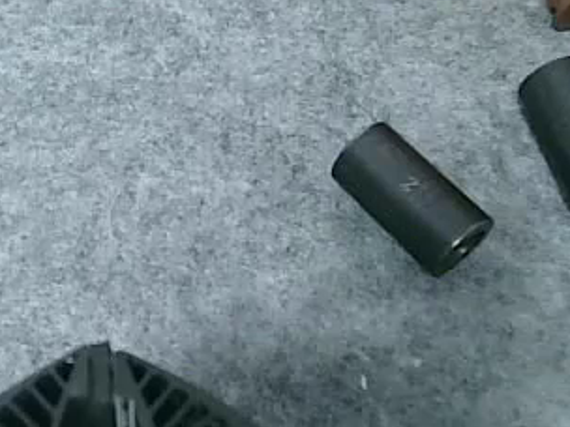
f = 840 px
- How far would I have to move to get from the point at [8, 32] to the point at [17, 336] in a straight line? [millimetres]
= 91
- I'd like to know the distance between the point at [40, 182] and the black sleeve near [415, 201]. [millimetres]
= 90
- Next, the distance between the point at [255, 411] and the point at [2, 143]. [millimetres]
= 94
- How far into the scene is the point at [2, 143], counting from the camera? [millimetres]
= 210
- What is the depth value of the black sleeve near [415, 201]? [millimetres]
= 191
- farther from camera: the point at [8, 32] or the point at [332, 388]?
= point at [8, 32]
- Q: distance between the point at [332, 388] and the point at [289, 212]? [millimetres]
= 44
